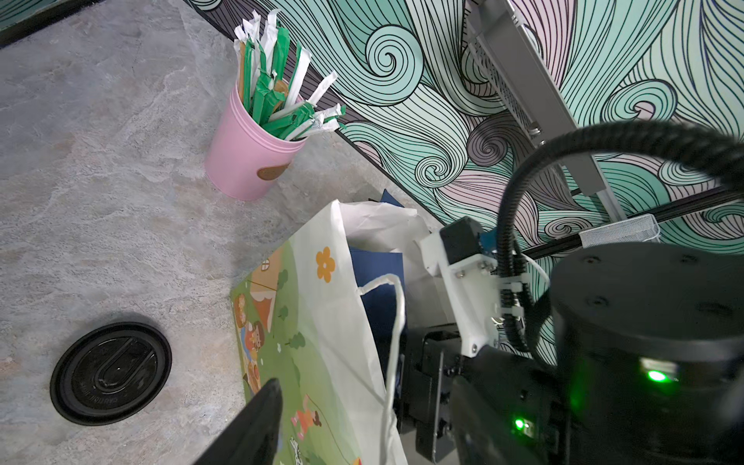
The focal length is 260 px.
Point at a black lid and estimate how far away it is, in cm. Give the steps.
Position in the image: (109, 375)
Opposite edges: (85, 335), (136, 412)
Apparent span = sqrt((136 - 85)^2 + (412 - 335)^2) = 92 px
Actual span ≈ 8.7 cm
Distance = focal length * actual span / apparent span = 260 * 8.7 / 92 = 24.6 cm
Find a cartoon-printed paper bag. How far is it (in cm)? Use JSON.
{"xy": [303, 333], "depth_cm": 22.4}
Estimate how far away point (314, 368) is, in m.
0.215
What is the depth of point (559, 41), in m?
0.478
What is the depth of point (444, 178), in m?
0.764
